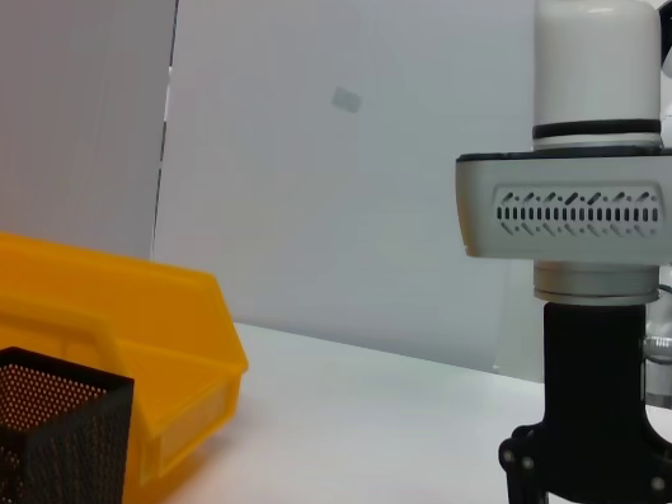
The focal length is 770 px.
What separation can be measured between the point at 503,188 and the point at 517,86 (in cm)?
50.5

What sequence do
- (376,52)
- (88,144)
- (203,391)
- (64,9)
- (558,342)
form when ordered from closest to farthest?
1. (558,342)
2. (203,391)
3. (64,9)
4. (88,144)
5. (376,52)

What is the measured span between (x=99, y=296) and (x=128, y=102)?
0.280 m

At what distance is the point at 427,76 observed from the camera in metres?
0.804

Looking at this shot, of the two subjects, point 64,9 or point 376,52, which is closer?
point 64,9

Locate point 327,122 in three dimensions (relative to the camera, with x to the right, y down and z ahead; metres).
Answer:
(-0.010, -0.139, 0.827)

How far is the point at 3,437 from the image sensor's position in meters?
0.301

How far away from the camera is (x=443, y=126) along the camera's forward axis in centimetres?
80.9

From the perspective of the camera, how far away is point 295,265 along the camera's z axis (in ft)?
2.806

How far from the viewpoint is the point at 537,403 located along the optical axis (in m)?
0.734

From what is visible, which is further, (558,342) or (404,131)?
(404,131)

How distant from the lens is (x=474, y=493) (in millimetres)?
538

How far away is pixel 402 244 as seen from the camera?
2.737 feet

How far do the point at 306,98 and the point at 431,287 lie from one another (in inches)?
9.62

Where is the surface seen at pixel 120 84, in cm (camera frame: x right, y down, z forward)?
(-20.8, -16.2, 75.3)

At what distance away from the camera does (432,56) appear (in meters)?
0.800

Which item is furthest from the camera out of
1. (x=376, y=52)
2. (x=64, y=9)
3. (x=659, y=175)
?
(x=376, y=52)

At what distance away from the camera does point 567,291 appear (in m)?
0.330

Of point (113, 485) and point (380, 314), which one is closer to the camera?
point (113, 485)

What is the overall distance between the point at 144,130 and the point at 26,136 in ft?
0.654

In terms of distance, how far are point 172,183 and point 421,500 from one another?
48.1 centimetres

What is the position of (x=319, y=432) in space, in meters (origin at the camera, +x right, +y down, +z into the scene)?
(-0.013, 0.139, 0.601)

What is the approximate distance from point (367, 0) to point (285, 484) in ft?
1.670
